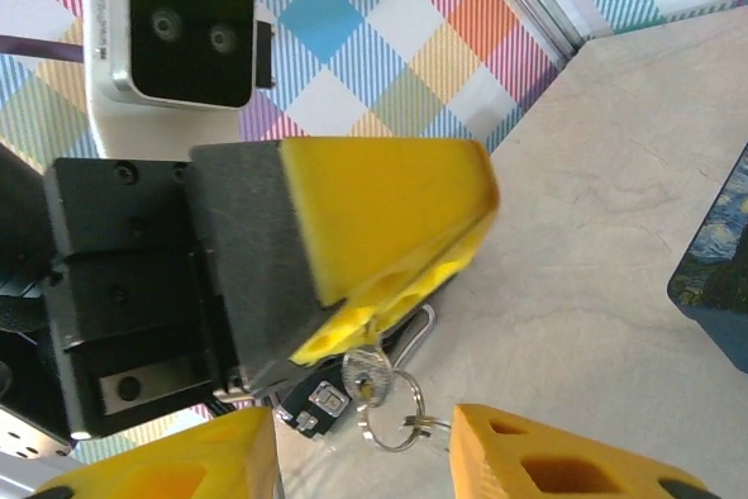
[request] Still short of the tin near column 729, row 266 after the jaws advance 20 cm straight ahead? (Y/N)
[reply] N
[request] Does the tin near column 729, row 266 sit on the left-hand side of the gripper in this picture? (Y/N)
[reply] N
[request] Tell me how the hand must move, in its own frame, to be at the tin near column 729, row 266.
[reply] 18.9 cm right, then 4.8 cm down, then 15.3 cm forward
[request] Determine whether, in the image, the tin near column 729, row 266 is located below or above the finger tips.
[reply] above
